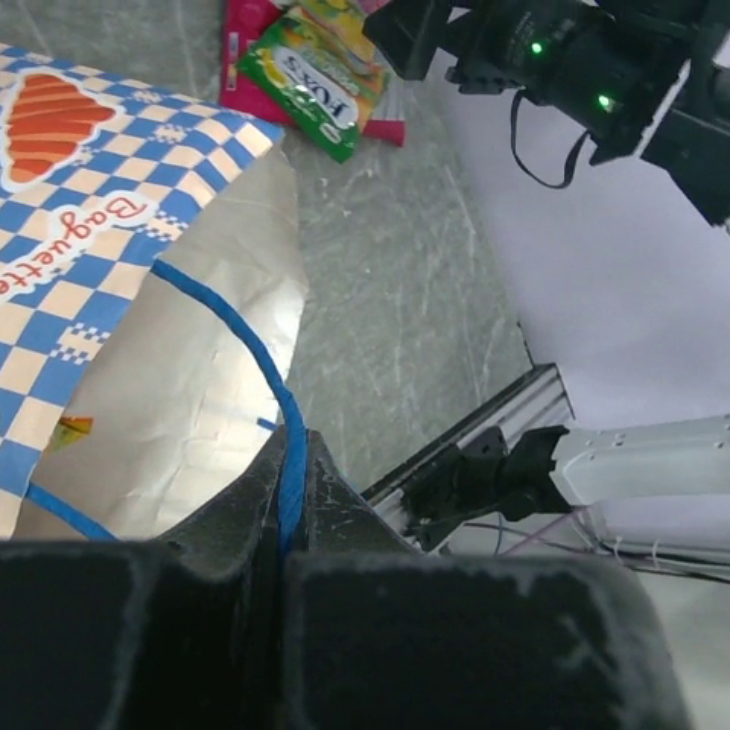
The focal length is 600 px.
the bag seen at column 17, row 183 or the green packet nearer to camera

Depth-wise, of the bag seen at column 17, row 183 and the green packet, the nearer is the bag.

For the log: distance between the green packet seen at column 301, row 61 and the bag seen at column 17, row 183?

The straight-line distance between the green packet seen at column 301, row 61 and the bag seen at column 17, row 183 is 44.8 centimetres.

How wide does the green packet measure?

The width across the green packet works out to 12.5 centimetres.

